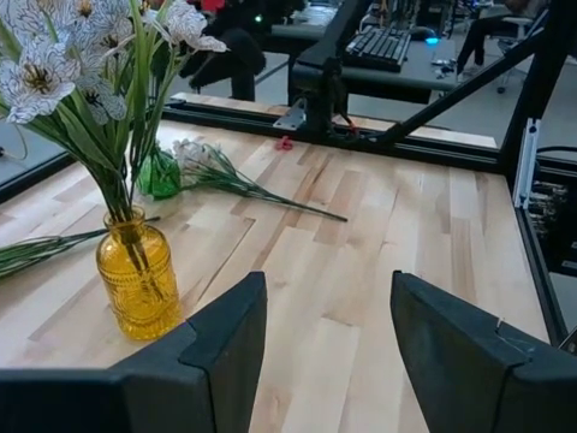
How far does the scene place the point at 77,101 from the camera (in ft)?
0.696

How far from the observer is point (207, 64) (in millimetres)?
534

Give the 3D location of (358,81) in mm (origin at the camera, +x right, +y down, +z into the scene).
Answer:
(183, -352, 1012)

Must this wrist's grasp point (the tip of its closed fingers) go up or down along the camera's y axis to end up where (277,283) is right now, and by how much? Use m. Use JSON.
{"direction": "down", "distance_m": 0.057}

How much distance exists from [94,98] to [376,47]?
102.9cm

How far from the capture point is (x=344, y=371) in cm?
35.6

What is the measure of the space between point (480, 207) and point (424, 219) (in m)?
0.101

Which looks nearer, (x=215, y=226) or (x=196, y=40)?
(x=196, y=40)

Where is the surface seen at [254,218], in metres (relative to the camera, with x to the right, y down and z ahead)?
(-0.048, 0.003, 0.556)

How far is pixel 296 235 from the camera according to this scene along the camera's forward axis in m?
0.526

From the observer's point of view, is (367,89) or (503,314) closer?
(503,314)

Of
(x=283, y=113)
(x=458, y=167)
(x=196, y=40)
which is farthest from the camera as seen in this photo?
(x=283, y=113)

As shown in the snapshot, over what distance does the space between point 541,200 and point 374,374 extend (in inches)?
20.71

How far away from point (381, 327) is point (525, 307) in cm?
16.9

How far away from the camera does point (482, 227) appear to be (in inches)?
21.48

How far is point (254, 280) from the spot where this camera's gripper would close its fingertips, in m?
0.023

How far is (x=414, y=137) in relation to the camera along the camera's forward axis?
75.8 cm

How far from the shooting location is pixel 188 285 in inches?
17.46

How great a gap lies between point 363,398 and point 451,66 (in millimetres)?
1003

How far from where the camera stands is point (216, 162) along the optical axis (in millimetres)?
658

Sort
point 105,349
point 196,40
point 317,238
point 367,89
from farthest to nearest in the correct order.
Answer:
1. point 367,89
2. point 317,238
3. point 105,349
4. point 196,40

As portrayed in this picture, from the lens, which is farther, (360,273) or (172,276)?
(360,273)

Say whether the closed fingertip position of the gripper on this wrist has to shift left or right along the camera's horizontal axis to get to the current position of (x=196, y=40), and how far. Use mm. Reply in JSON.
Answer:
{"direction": "left", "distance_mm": 60}

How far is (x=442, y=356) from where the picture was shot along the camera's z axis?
0.075m

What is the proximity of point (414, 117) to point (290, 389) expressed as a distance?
529mm

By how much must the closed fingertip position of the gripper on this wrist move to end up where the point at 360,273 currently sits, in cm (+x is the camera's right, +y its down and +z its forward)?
(7.4, 4.8, 35.7)

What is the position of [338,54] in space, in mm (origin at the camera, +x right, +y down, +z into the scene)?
(90, -292, 702)
